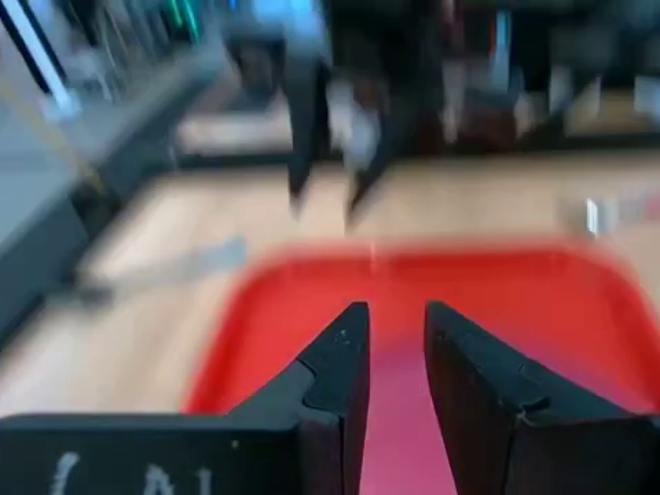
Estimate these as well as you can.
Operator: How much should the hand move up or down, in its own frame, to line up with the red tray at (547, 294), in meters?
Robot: 0.112 m down.
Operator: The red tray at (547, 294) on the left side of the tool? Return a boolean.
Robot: False
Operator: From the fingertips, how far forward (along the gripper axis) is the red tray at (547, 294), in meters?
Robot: About 0.256 m.
